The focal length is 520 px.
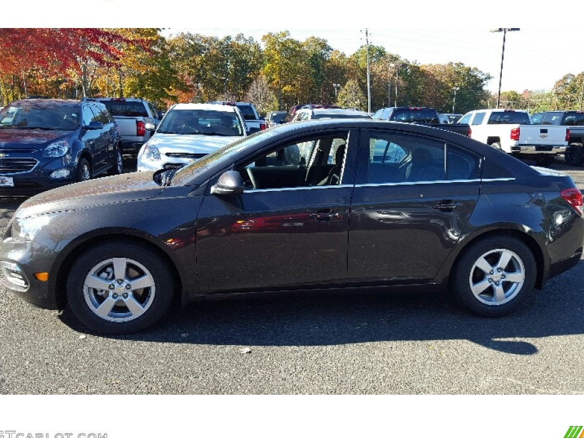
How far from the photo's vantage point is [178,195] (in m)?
3.94

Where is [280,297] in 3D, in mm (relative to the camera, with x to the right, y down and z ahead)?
(-90, 623, 4138)

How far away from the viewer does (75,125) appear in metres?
9.43

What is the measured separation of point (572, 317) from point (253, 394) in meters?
2.87

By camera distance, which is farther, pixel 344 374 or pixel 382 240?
pixel 382 240

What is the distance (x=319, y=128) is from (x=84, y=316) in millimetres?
2310

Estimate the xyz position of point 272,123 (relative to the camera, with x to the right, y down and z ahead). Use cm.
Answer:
(-89, -447, 2424)

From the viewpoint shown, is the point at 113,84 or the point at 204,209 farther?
the point at 113,84

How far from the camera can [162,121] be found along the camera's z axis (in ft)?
32.3

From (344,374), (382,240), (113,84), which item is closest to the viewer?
(344,374)

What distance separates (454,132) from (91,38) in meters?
10.0

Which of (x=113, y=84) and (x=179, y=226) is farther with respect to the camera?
(x=113, y=84)

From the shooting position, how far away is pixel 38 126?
917 cm

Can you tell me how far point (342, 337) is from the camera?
155 inches

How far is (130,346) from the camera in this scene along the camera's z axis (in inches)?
149

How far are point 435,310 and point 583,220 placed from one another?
1528 millimetres

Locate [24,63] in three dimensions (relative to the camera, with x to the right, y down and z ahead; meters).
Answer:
(-5.51, -3.21, 10.81)

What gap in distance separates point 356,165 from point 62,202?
89.8 inches

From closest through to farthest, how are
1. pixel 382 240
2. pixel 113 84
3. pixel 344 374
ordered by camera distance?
pixel 344 374 < pixel 382 240 < pixel 113 84

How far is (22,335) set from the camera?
12.9ft

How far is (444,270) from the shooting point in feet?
13.9

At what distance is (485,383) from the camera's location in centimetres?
332

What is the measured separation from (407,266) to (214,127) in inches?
258
